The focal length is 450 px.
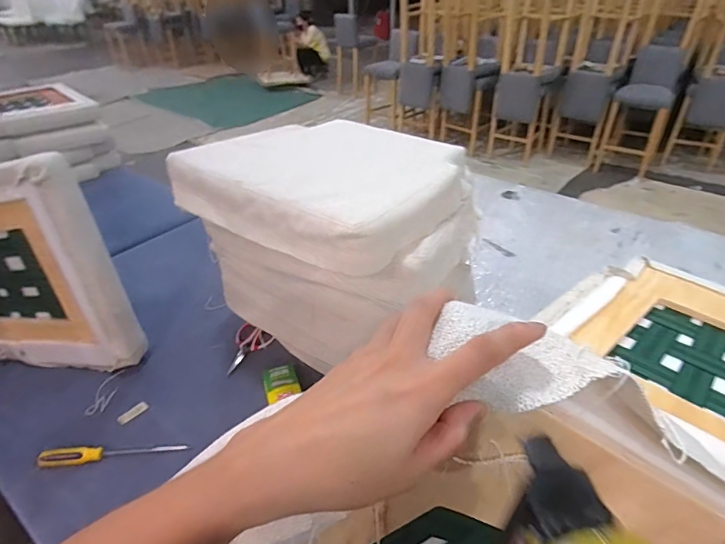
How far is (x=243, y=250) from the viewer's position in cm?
93.8

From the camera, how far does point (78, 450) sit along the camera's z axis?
914 millimetres

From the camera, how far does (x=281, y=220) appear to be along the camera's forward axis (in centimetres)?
76.7

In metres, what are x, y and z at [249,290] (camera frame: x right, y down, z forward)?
(-0.268, 0.044, 1.079)

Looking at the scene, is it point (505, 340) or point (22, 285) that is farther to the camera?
point (22, 285)

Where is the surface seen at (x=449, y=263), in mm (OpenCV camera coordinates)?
(173, -17, 881)

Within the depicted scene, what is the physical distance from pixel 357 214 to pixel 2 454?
3.142 feet

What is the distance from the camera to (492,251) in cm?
176.5

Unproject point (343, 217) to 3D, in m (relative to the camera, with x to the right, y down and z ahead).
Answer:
(-0.028, -0.085, 0.696)

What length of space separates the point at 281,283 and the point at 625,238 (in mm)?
1605

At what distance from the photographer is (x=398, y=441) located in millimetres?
237

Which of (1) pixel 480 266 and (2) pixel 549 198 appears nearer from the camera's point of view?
(1) pixel 480 266

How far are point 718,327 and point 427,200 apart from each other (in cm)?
56.2

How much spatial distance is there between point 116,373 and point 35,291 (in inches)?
10.98

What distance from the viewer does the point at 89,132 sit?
2062 mm

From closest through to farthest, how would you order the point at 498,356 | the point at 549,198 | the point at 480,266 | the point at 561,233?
the point at 498,356 < the point at 480,266 < the point at 561,233 < the point at 549,198

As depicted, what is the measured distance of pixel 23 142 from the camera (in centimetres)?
183.5

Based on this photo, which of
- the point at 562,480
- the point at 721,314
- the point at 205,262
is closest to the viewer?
the point at 562,480

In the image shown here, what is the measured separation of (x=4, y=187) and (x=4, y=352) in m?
0.48

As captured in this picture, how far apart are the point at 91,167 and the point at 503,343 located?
2.37 metres

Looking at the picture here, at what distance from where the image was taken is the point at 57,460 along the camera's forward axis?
91.9 cm

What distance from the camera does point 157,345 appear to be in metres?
1.21
